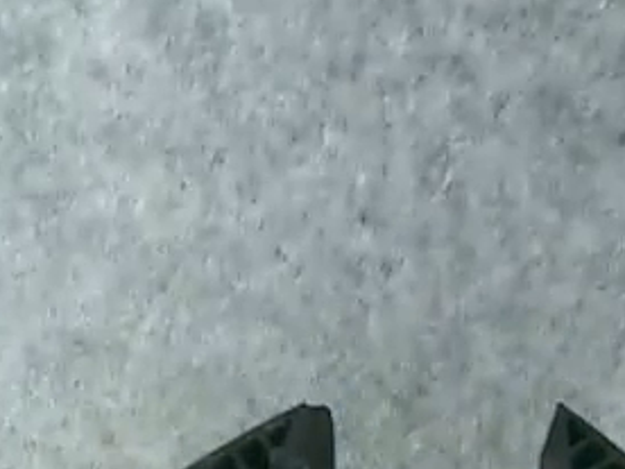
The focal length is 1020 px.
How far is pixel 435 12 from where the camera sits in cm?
19.7

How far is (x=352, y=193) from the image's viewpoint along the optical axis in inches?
8.38

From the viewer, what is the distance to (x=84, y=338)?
23.1 cm

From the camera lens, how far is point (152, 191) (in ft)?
0.711

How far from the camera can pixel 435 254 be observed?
21.6 cm

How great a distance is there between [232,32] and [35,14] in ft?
0.125

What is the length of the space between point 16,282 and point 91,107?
44 millimetres

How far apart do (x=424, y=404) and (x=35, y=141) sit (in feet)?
0.330

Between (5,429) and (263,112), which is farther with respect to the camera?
(5,429)

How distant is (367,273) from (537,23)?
63 mm

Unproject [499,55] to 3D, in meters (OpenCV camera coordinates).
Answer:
(0.037, -0.035, 0.199)

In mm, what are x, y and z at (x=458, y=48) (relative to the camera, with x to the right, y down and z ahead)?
(29, -36, 199)

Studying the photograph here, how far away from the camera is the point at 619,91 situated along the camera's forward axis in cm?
19.9

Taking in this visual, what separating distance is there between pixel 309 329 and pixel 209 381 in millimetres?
26

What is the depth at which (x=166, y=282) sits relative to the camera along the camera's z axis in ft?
0.736

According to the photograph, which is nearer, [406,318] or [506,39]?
[506,39]

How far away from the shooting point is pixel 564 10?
0.638 ft

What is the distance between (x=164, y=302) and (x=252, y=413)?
0.033 meters

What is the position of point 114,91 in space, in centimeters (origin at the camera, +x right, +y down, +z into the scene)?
(-3.9, -2.8, 21.0)

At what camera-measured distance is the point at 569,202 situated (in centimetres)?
20.9
